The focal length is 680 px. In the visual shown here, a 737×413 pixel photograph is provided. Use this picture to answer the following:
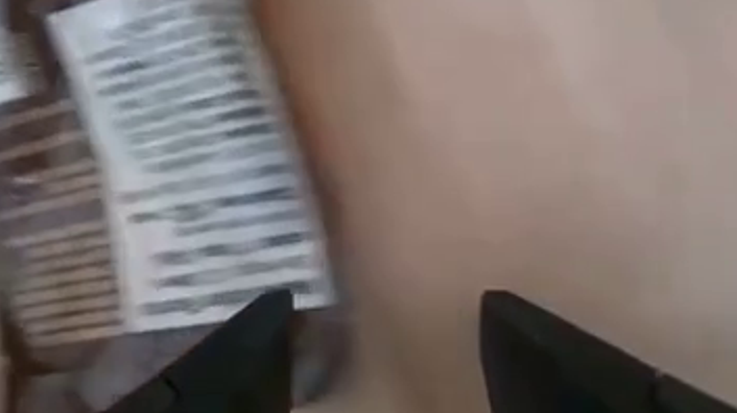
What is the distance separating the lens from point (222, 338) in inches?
3.36

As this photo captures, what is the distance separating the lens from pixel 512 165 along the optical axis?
11.4cm

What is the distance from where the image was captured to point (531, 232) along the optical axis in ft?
0.37

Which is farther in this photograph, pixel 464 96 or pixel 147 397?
pixel 464 96

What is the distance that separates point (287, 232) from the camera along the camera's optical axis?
0.11m

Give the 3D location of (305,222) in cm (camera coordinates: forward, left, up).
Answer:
(11.1, 1.0, -0.3)

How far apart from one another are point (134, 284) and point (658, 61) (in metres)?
0.09

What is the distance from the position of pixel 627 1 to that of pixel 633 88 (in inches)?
0.59

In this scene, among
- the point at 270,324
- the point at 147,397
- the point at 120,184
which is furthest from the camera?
the point at 120,184

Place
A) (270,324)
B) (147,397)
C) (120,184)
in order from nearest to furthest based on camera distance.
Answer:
(147,397)
(270,324)
(120,184)

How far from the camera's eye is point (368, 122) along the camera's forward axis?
0.396 ft

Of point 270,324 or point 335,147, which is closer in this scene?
point 270,324

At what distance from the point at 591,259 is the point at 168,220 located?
2.71 inches

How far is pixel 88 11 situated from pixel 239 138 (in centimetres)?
3.3

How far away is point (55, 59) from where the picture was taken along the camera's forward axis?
0.364 feet

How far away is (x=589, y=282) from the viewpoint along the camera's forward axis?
0.11 m

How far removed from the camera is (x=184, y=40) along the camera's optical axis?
10.8 centimetres

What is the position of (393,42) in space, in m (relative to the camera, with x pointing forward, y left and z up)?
(0.122, -0.004, 0.029)

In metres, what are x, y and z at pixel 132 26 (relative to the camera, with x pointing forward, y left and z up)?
(0.108, 0.039, 0.029)

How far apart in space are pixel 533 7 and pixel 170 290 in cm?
7.8

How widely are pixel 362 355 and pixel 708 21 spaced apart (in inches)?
3.07

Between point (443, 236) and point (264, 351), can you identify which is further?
point (443, 236)

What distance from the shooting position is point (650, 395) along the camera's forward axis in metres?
0.07
